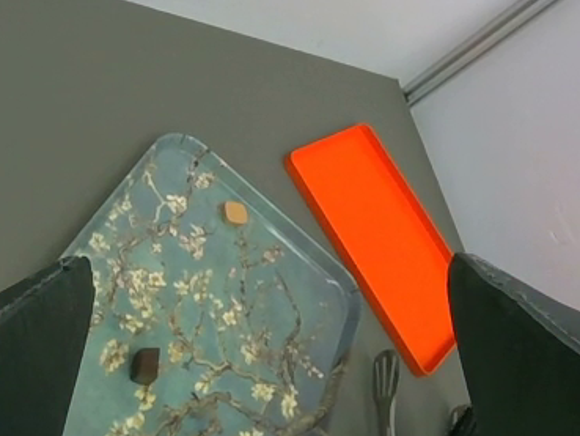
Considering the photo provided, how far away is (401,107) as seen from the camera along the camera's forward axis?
3.408 feet

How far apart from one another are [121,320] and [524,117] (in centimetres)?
70.7

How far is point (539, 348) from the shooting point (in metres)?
0.10

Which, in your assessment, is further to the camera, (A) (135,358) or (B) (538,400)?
(A) (135,358)

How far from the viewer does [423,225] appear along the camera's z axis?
2.998 ft

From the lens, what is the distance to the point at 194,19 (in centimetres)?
78.8

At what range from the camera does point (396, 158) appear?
37.69 inches

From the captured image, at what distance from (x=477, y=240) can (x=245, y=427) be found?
1.876 feet

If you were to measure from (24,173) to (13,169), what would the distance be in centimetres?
1.0

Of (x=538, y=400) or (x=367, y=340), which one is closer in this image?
(x=538, y=400)

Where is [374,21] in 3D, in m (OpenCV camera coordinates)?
(0.125, -0.292, 0.902)

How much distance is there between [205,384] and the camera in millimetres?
564

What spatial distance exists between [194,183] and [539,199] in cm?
55.1

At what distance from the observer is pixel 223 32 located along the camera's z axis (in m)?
0.82

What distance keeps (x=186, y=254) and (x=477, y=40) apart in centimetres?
65.5

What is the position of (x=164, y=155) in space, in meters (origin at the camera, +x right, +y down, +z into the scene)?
(-0.135, -0.068, 0.652)

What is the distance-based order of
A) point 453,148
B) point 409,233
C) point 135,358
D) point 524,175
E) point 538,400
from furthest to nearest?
point 453,148
point 524,175
point 409,233
point 135,358
point 538,400

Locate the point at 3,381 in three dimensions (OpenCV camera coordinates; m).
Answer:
(-0.047, 0.027, 0.101)

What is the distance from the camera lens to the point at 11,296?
0.368 ft

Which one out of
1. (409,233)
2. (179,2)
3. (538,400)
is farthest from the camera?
(409,233)

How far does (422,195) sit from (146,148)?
1.556 feet

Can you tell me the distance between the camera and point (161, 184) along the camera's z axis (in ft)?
2.08

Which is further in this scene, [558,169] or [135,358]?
[558,169]
